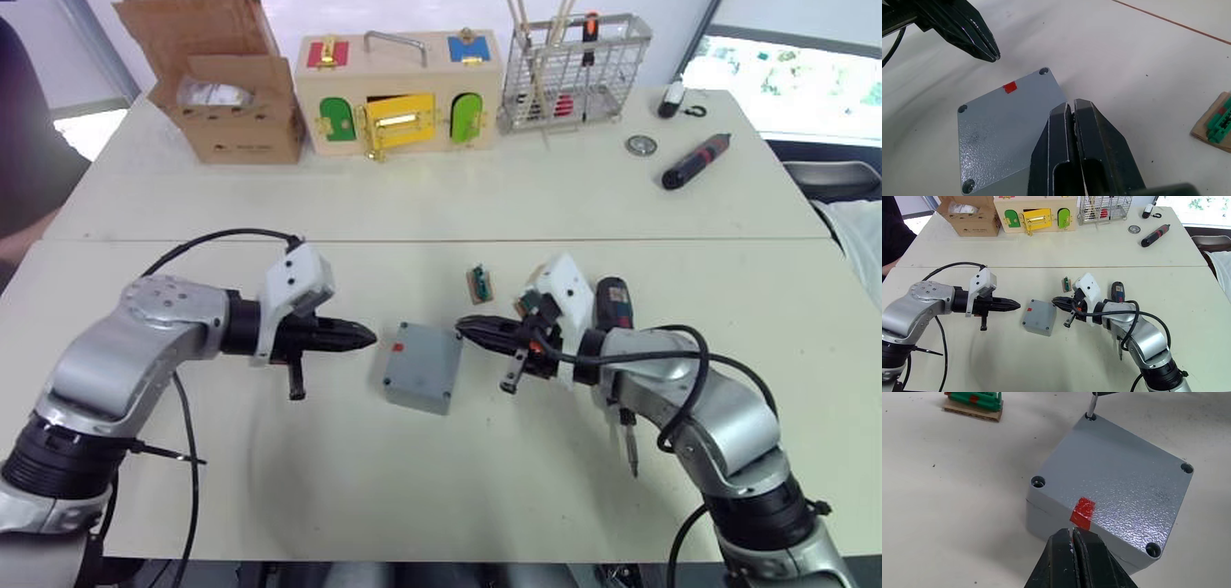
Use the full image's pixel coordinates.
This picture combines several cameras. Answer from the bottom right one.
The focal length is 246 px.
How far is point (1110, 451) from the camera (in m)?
0.148
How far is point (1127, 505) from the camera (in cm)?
13.1
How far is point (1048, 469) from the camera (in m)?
0.134
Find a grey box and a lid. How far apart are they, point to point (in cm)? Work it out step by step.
Grey box: at (1048, 520), depth ≈ 14.5 cm
Lid: at (1121, 485), depth ≈ 13.7 cm
Offset across the image ≈ 4.6 cm
Depth offset = 14.5 - 13.7 = 0.8 cm
Total distance = √(offset across the image² + depth offset²) = √(4.6² + 0.8²) = 4.7 cm
